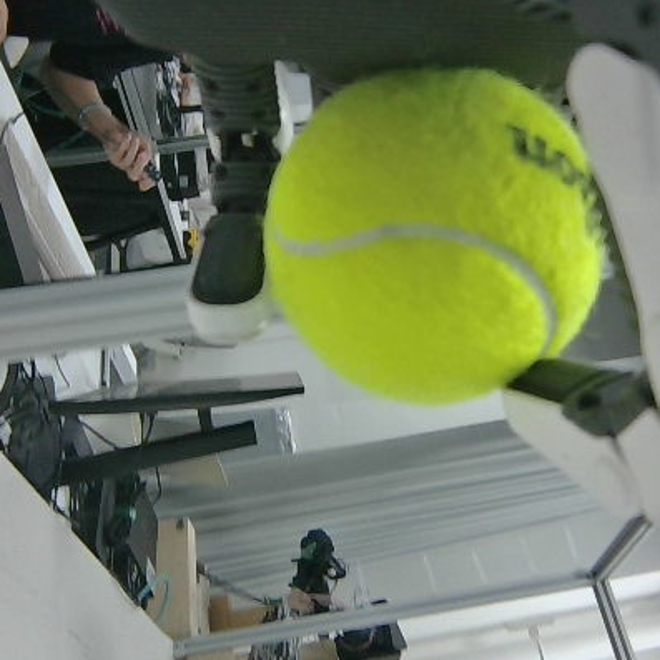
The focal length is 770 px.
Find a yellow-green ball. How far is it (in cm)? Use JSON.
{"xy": [434, 236], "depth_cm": 10.5}
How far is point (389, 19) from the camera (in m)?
0.094
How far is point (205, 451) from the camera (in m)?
1.196
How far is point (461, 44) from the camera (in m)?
0.100
